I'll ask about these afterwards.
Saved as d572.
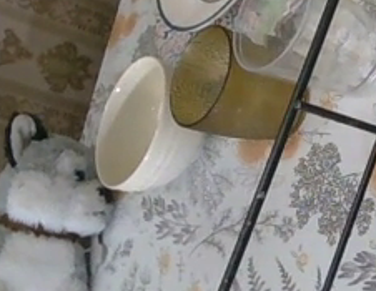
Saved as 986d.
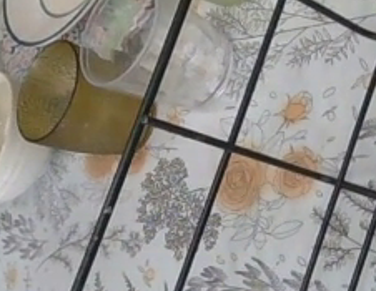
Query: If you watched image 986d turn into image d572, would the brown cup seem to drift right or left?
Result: right
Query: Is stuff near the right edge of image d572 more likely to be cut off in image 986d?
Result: no
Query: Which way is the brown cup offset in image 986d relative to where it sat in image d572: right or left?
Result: left
